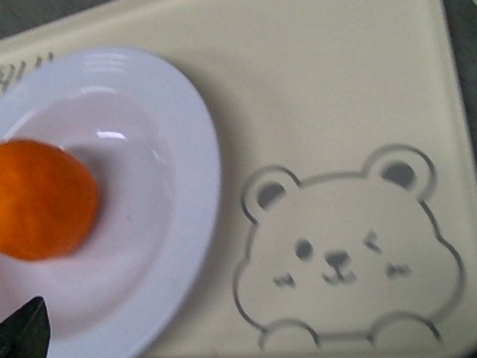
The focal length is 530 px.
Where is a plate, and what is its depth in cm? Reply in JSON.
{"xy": [118, 107], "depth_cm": 35.8}
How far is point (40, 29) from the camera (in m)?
0.435
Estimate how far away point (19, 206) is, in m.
0.292
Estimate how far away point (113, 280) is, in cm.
32.5
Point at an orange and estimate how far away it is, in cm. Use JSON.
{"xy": [29, 198], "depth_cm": 29.3}
